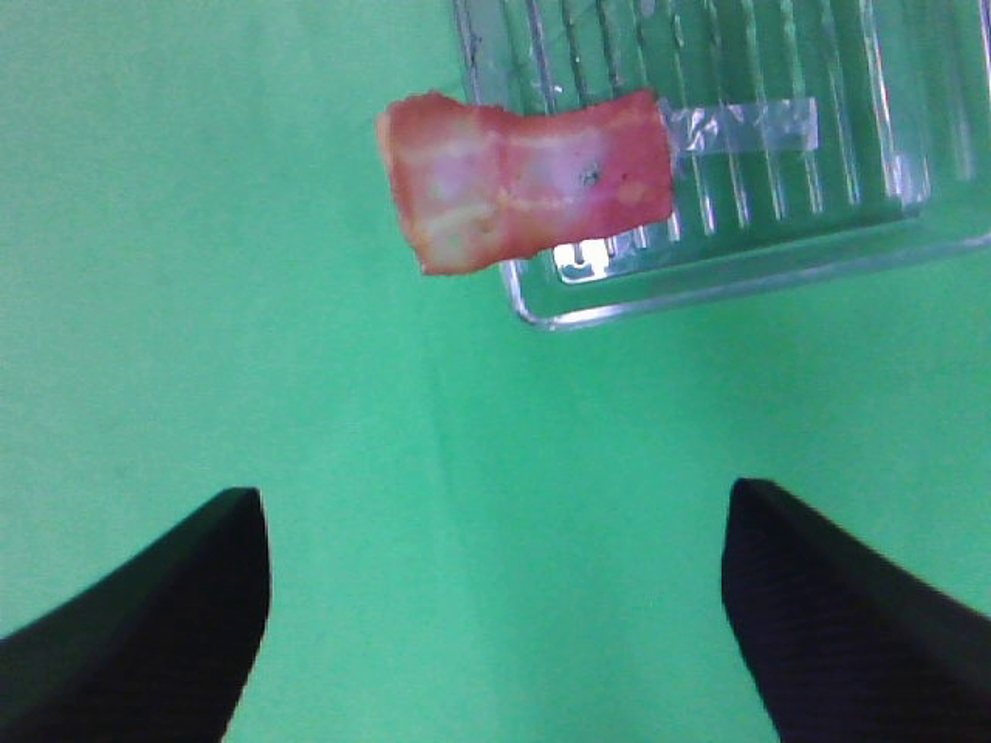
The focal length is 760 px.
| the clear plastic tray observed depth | 23 cm. |
